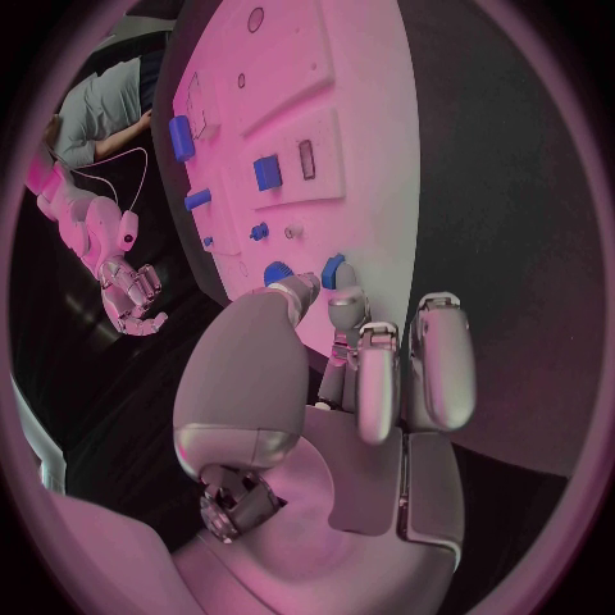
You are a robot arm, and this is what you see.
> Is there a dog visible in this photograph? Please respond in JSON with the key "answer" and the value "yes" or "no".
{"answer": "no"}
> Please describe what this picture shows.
A robotic hand reaches towards a pale work surface holding several blue parts under pink lighting, with another robotic hand and a person in a grey shirt off to the side.
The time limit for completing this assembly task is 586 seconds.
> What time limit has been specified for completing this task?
The specified time limit is 586 seconds.
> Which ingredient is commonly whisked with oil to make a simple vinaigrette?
Vinegar
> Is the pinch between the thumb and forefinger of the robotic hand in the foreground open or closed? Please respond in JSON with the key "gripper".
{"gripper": "closed"}
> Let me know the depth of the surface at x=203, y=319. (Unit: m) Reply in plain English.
The surface at x=203, y=319 appears at a camera distance of 1.034 m.
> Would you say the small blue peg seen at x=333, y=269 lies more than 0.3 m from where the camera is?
No.
